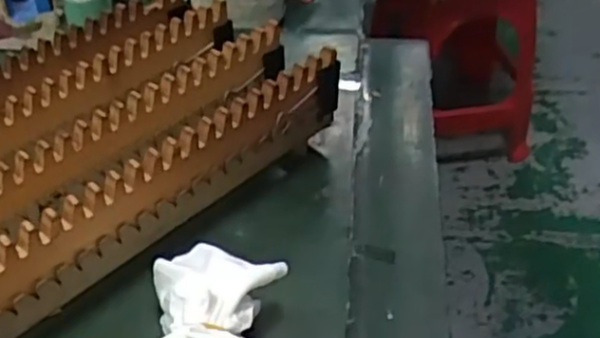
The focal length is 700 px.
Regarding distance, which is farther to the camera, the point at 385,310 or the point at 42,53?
the point at 42,53

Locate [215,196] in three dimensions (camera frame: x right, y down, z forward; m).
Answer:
(-0.057, 0.018, 0.454)

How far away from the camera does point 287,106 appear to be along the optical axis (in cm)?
47.7

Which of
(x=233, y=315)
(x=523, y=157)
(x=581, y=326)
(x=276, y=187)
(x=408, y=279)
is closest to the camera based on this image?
(x=233, y=315)

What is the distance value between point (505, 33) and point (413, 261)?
1245mm

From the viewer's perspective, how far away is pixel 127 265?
420 millimetres

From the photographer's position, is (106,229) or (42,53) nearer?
(106,229)

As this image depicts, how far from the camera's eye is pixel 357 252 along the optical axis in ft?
1.532

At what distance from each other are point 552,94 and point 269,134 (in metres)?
1.515

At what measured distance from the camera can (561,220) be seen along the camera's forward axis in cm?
154.7

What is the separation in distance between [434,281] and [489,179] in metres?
1.211

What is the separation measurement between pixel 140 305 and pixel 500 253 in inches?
45.89

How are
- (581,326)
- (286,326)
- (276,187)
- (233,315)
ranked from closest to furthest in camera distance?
(233,315), (286,326), (276,187), (581,326)

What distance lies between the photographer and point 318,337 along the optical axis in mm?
410

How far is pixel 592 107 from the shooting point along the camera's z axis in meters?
1.835

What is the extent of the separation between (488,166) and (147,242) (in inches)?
51.98

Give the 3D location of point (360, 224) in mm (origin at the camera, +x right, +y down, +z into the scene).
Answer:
(40, 39, 483)

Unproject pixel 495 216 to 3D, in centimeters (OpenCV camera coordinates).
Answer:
(41.1, 10.4, 153.7)

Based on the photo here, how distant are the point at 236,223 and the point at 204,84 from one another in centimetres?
10.0

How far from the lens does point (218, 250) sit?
399mm

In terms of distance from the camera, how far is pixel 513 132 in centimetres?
164.8

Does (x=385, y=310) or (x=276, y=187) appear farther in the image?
(x=276, y=187)

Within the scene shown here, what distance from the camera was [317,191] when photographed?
1.638ft
